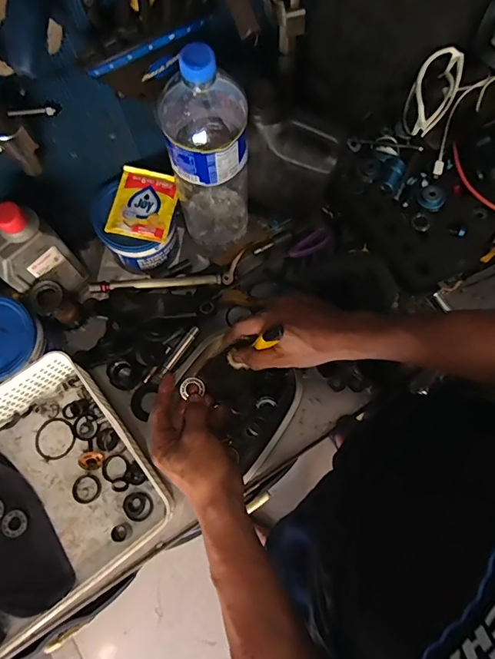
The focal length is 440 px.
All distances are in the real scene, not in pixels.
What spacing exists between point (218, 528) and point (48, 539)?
0.857ft

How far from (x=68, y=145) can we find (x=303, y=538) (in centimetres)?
58.3

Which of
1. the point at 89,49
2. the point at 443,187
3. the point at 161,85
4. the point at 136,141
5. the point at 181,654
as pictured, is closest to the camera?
the point at 89,49

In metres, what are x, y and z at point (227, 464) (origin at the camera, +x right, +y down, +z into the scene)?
(-0.021, 0.138, 0.448)

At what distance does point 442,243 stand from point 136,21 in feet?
1.44

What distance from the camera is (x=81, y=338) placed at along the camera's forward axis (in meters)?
0.61

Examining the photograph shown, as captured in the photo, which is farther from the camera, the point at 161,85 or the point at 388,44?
the point at 388,44

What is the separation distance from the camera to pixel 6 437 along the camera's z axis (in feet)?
1.91

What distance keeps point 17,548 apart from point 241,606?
1.027 feet

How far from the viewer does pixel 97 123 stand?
1.629 feet

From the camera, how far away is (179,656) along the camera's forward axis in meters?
1.24

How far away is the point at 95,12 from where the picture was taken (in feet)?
1.27

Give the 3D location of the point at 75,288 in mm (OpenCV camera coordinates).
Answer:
(-241, -58, 614)

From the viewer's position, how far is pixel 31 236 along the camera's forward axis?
488 millimetres

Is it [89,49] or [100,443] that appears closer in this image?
[89,49]

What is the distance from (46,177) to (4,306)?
0.17 meters

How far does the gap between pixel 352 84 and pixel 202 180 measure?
0.918 feet

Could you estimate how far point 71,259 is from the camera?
0.57m

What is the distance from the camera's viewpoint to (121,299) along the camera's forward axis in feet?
1.96

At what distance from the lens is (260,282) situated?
651 mm

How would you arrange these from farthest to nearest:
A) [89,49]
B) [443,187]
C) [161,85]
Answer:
[443,187] → [161,85] → [89,49]

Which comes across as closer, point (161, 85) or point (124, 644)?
point (161, 85)

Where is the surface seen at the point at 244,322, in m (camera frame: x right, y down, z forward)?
(-0.003, -0.008, 0.503)
